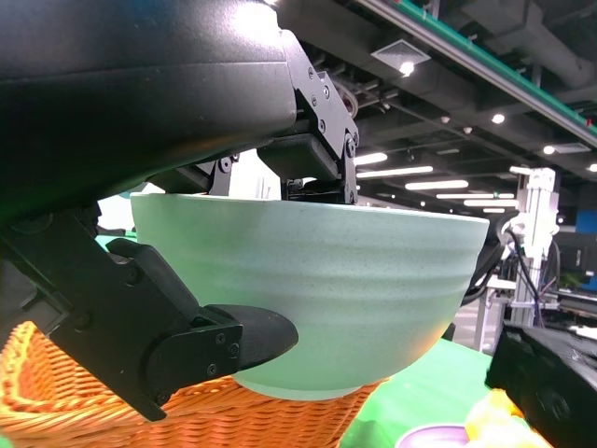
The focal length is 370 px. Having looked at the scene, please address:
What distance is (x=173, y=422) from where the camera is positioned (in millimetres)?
218

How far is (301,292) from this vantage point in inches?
4.54

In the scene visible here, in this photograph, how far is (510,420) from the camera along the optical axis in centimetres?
30.0

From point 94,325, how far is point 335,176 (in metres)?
0.084

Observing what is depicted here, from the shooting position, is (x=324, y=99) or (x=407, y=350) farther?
(x=407, y=350)

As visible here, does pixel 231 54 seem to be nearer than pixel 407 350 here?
Yes

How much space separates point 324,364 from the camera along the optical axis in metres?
0.126

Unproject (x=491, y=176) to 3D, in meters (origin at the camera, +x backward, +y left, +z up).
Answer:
(-6.347, -3.265, 0.842)

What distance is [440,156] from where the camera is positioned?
6382mm

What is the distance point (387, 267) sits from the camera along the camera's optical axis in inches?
4.62

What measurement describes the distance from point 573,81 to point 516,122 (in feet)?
3.039

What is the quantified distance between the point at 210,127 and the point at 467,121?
5878 mm

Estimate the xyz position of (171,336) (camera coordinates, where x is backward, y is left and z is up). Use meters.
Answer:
(-0.074, 0.027, -0.023)

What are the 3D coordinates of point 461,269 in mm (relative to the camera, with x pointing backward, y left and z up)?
(-134, -58, -16)

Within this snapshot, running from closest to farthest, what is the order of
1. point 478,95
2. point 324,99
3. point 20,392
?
point 324,99 < point 20,392 < point 478,95

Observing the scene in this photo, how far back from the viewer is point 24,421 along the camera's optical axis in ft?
0.582

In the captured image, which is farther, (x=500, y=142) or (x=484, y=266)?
(x=500, y=142)

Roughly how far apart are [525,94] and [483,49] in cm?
81.2

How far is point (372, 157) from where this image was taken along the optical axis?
20.939 feet

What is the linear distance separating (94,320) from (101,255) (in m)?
0.012

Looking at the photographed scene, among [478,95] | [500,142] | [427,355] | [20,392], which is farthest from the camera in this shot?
[500,142]

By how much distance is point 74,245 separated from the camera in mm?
61
